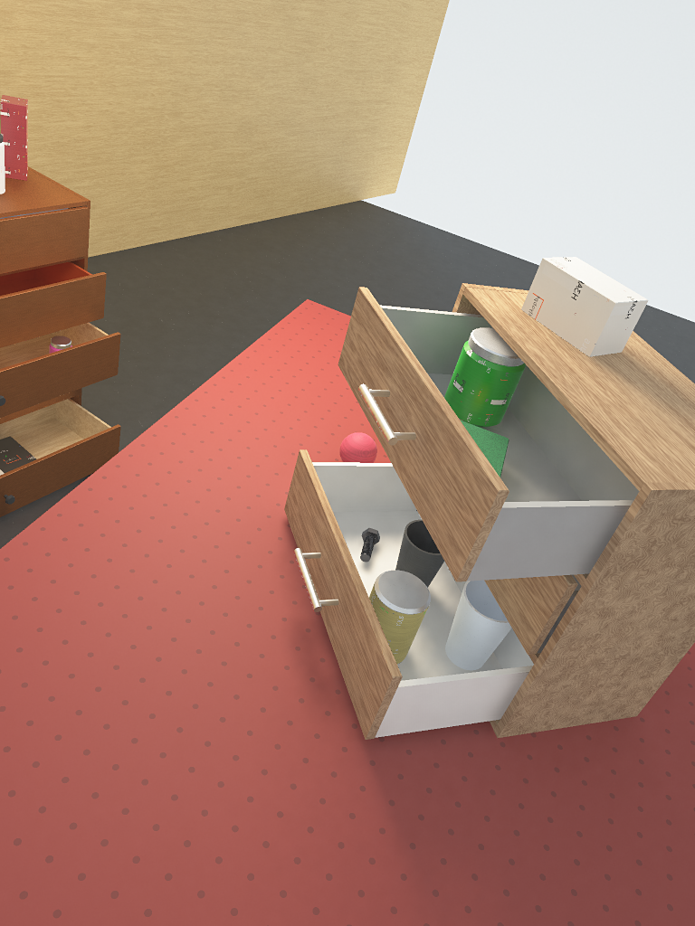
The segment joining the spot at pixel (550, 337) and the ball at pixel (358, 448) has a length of 0.435 m.
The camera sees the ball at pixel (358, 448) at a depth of 1.292 m.
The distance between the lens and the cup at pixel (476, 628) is 0.952 m.
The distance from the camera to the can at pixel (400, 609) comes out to 0.914 m.
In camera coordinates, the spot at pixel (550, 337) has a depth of 0.956 m.
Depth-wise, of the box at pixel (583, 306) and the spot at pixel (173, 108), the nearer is the box at pixel (583, 306).
